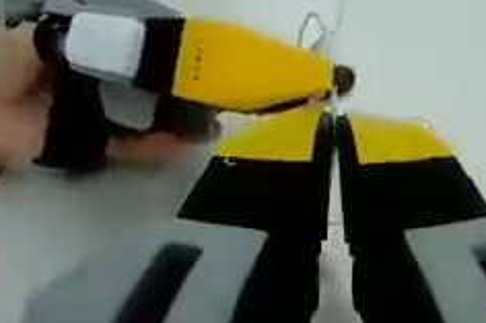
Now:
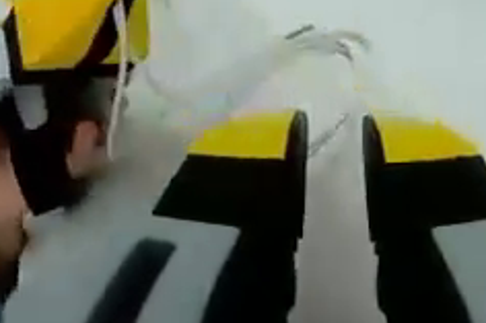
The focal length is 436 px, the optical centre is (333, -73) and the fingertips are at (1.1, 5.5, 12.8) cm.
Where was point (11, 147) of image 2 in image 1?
[54, 98]
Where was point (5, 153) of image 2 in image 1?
[44, 98]
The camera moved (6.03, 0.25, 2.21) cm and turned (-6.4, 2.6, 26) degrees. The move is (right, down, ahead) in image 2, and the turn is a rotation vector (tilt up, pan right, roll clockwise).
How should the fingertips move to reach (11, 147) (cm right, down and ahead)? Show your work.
In image 1: (54, 98)
Lens distortion: too large to triangulate
Estimated depth ≈ 14.8 cm
Right of the camera ≈ -15.7 cm
Down from the camera ≈ 10.7 cm
Offset = (right, down, depth) − fingertips = (-15.7, 10.7, 14.8) − (1.1, 5.5, 12.8) = (-16.8, 5.2, 2.0) cm
Between the fingers? no
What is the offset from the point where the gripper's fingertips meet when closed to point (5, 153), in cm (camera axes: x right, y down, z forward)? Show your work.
In image 1: (44, 98)
Lens distortion: too large to triangulate
Estimated depth ≈ 14.8 cm
Right of the camera ≈ -16.3 cm
Down from the camera ≈ 11.3 cm
Offset = (right, down, depth) − fingertips = (-16.3, 11.3, 14.8) − (1.1, 5.5, 12.8) = (-17.4, 5.8, 2.0) cm
Between the fingers? no
